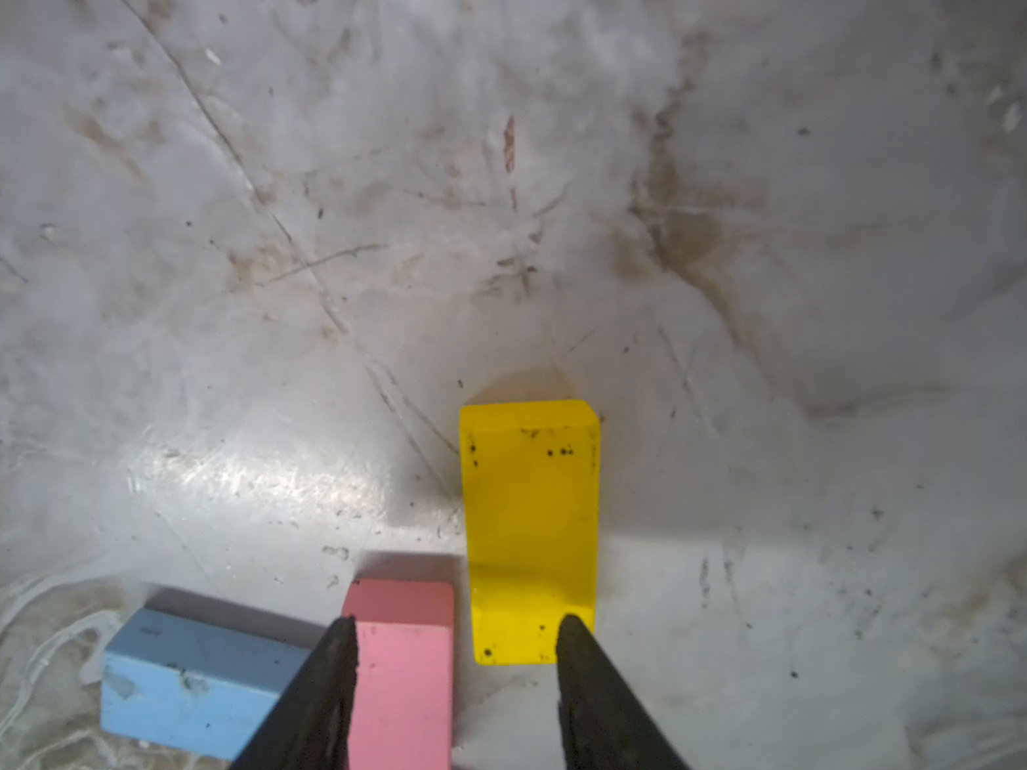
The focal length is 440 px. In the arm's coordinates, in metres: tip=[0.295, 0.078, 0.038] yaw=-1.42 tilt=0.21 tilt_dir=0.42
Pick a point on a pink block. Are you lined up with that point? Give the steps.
Pink block: at (399, 726)
Spot straight below the gripper: (463, 606)
Error right in the picture ≈ -0.017 m
Error up in the picture ≈ -0.036 m
Picture right, in the arm's axes = (cos(yaw), sin(yaw)) = (cos(-1.42), sin(-1.42)) = (0.150, -0.989)
Picture up, in the arm's axes = (-sin(yaw), cos(yaw)) = (0.989, 0.150)
Move = error right · picture right + error up · picture up = -0.017 · (0.150, -0.989) + (-0.036) · (0.989, 0.150) = (-0.038, 0.011) m
New position = tip + move = (0.295, 0.078) + (-0.038, 0.011) = (0.257, 0.089) m
Distance to move = √((-0.038)² + 0.011²) = 0.040 m
Lined up (within 0.02 m)? 0.040 ≥ 0.02, so no
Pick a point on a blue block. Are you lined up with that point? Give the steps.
Blue block: at (198, 679)
Spot straight below the gripper: (463, 606)
Error right in the picture ≈ -0.070 m
Error up in the picture ≈ -0.026 m
Picture right, in the arm's axes = (cos(yaw), sin(yaw)) = (cos(-1.42), sin(-1.42)) = (0.150, -0.989)
Picture up, in the arm's axes = (-sin(yaw), cos(yaw)) = (0.989, 0.150)
Move = error right · picture right + error up · picture up = -0.070 · (0.150, -0.989) + (-0.026) · (0.989, 0.150) = (-0.036, 0.065) m
New position = tip + move = (0.295, 0.078) + (-0.036, 0.065) = (0.259, 0.143) m
Distance to move = √((-0.036)² + 0.065²) = 0.074 m
Lined up (within 0.02 m)? 0.074 ≥ 0.02, so no
